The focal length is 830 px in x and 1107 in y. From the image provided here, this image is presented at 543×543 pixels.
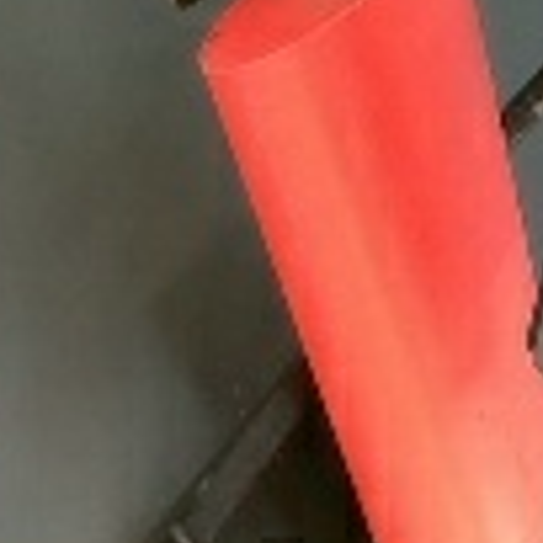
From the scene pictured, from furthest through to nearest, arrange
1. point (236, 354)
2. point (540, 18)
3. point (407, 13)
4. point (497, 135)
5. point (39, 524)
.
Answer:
point (540, 18) > point (236, 354) > point (39, 524) > point (497, 135) > point (407, 13)

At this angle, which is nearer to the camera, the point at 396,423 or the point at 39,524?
the point at 396,423

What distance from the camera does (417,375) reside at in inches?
6.01

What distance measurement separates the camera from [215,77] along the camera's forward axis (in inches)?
5.27

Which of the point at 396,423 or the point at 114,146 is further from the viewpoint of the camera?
the point at 114,146

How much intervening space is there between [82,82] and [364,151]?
0.431 ft

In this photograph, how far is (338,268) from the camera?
14.4cm

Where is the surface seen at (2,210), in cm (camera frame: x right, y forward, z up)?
(-7.2, 22.9, 1.2)

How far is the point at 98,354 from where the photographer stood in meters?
0.227

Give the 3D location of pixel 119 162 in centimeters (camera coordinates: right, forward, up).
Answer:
(-4.3, 24.0, 2.3)

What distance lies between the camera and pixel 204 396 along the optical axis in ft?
0.760

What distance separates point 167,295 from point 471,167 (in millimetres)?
112

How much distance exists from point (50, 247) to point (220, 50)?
108mm

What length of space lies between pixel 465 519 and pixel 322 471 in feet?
0.214

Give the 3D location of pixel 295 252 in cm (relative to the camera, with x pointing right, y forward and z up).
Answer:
(0.4, 14.6, 0.2)

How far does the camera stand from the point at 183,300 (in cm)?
23.6

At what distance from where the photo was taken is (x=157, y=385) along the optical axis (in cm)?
22.9

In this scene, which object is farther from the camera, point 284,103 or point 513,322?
point 513,322

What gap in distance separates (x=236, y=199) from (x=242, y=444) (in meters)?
0.090

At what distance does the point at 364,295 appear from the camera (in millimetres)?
145

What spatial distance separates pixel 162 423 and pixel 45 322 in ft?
0.121

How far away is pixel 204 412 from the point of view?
0.231 metres

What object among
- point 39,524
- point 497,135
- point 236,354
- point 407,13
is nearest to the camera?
point 407,13
